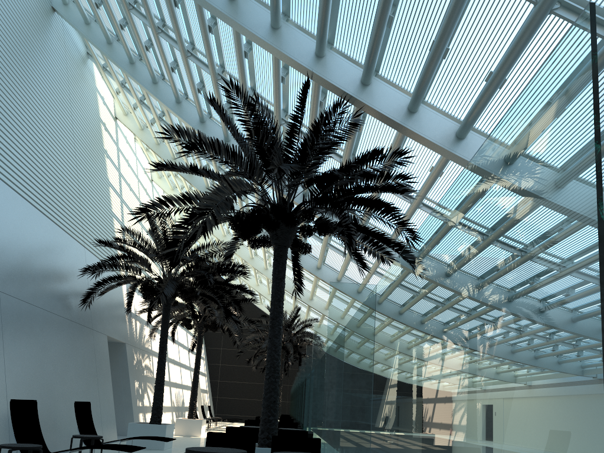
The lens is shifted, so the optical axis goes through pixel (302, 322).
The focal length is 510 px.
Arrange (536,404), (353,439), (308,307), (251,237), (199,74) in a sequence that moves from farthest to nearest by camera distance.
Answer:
(308,307) → (199,74) → (251,237) → (353,439) → (536,404)

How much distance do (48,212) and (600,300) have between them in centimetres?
1406

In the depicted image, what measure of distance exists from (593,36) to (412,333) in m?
2.37

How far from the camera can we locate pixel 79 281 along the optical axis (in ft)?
47.9

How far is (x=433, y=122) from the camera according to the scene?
9.00m

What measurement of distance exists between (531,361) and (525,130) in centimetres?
95

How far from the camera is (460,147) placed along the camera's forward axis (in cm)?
893

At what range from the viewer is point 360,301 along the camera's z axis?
5.52 m

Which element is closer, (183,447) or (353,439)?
(353,439)

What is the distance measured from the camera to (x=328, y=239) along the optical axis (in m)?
17.4

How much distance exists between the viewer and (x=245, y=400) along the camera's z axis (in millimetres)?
38576

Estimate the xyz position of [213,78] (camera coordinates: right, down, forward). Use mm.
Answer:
(-2119, -5865, 12360)

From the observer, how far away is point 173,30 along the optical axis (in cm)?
1261

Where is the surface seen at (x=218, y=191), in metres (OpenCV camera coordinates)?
(-1.23, -1.92, 7.59)

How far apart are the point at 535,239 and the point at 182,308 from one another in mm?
18027

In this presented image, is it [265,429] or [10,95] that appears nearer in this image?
[265,429]

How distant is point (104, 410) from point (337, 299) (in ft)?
38.3

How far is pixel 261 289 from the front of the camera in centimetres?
3326

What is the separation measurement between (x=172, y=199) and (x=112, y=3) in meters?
8.56

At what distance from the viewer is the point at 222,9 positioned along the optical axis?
363 inches

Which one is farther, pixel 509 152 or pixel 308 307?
pixel 308 307

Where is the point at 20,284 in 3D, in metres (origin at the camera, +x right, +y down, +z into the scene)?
(-6.05, -0.82, 11.05)

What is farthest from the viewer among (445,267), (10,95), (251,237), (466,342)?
(10,95)
